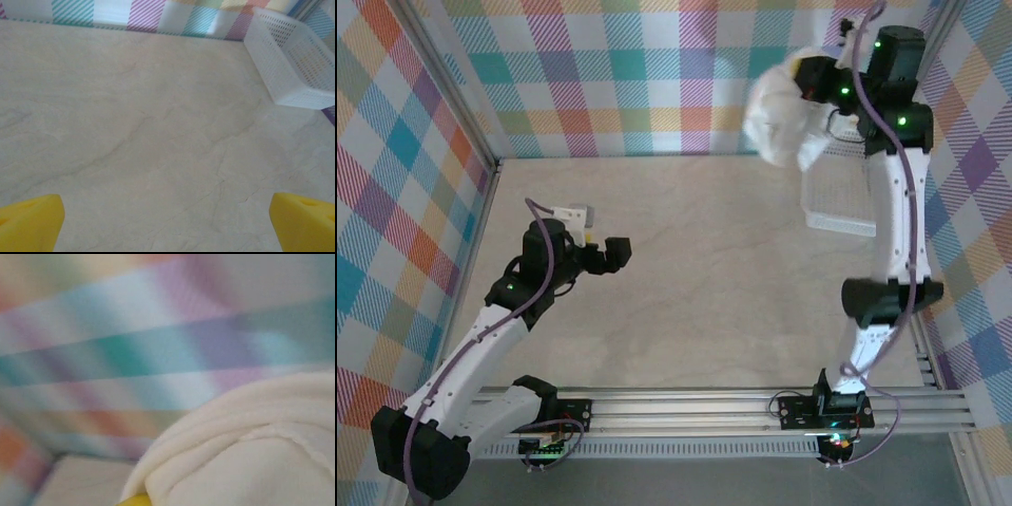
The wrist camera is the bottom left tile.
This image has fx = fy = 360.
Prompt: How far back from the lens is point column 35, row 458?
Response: Maybe 38.6 inches.

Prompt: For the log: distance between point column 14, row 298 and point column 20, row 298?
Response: Around 0.6 inches, point to point.

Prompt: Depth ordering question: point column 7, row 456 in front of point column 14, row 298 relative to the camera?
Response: no

